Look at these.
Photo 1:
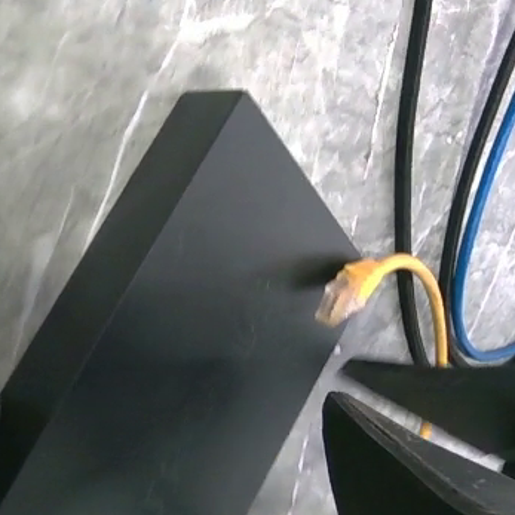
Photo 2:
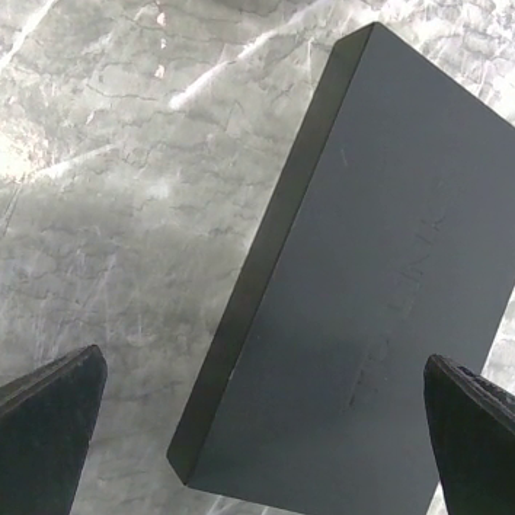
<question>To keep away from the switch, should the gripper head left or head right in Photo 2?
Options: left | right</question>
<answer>left</answer>
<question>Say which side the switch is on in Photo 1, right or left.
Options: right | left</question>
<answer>left</answer>
